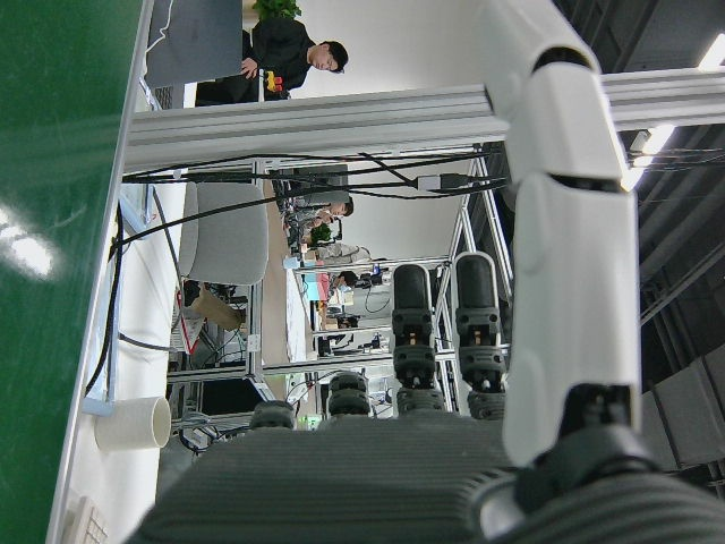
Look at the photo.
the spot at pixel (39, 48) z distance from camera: 11 inches
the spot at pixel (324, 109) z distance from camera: 22 inches
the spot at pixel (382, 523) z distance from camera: 3 inches
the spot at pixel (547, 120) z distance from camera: 4 inches
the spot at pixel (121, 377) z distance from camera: 38 inches
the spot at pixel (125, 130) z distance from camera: 15 inches
